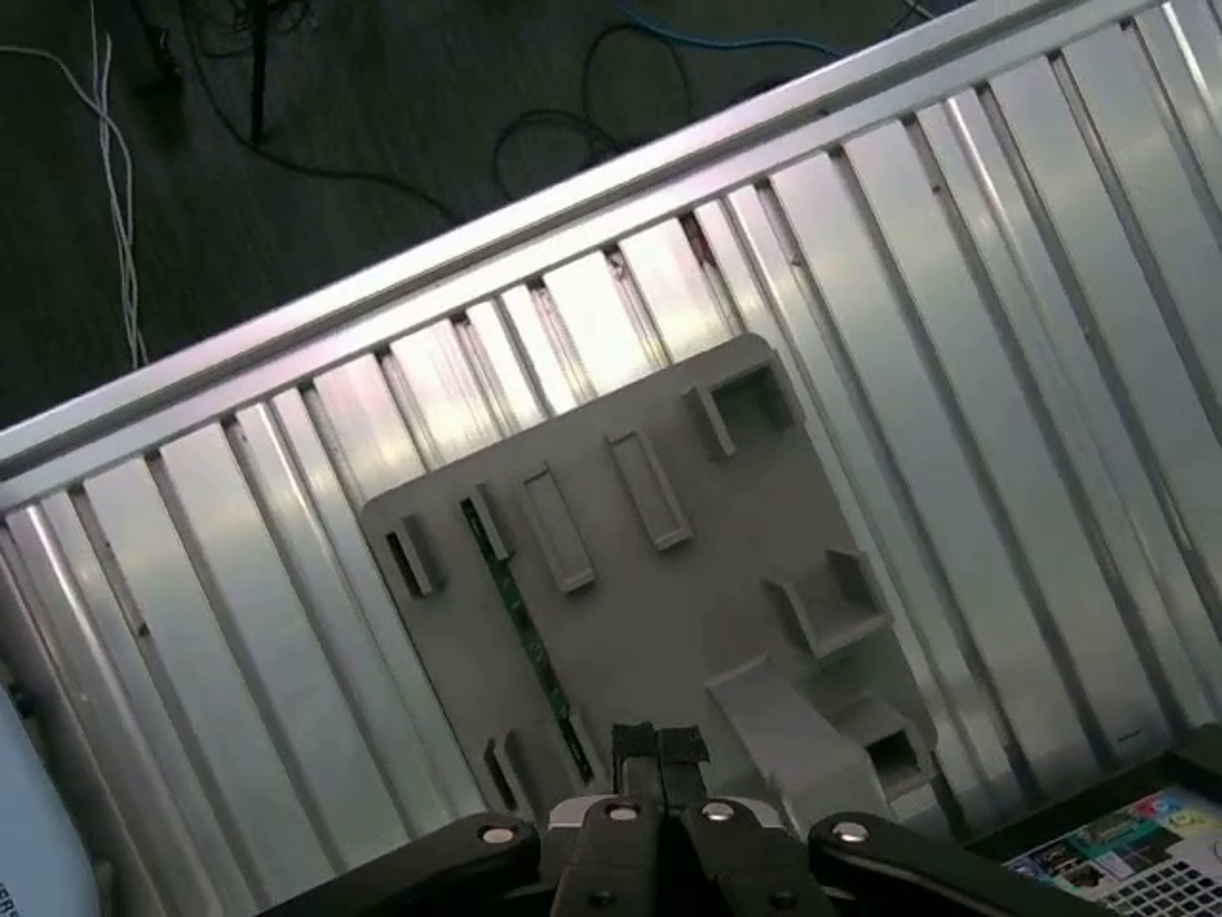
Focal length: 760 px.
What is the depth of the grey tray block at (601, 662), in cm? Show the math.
Actual span ≈ 19.8 cm
Edge pixels: (453, 727), (856, 552)
Span in pixels = √((856 - 453)² + (727 - 552)²) = 439 px
Distance from the camera = focal length · actual span / span in pixels = 760 · 19.8 / 439 = 34.3 cm
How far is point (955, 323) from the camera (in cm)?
36.3
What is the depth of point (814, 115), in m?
0.367
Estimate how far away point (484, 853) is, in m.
0.102
